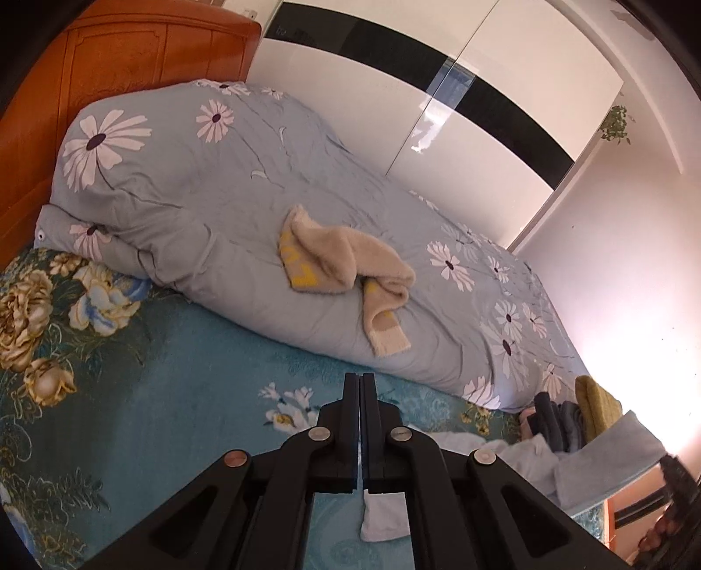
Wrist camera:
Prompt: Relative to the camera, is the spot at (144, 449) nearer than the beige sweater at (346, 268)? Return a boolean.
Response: true

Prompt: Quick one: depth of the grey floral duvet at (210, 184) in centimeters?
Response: ~56.4 centimetres

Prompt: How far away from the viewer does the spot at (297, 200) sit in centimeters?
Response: ~73.9 centimetres

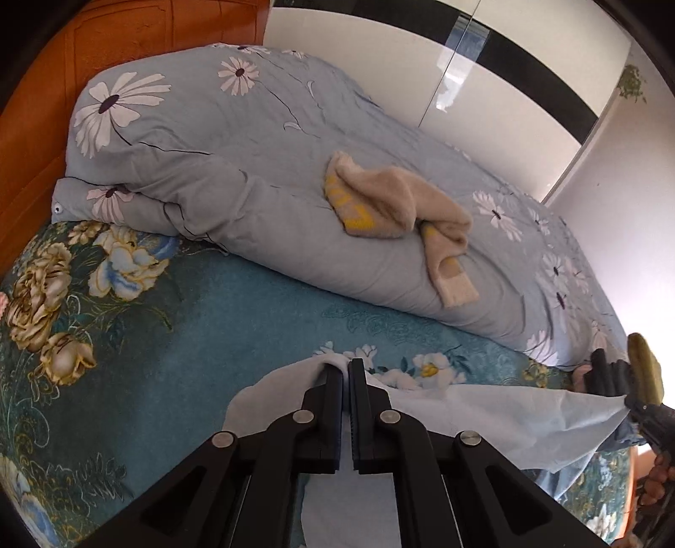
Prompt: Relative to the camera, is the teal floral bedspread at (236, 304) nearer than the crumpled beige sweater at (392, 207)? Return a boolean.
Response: true

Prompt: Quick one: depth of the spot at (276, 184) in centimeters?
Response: ~46.4 centimetres

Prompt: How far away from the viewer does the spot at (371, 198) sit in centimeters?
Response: ~41.8 centimetres

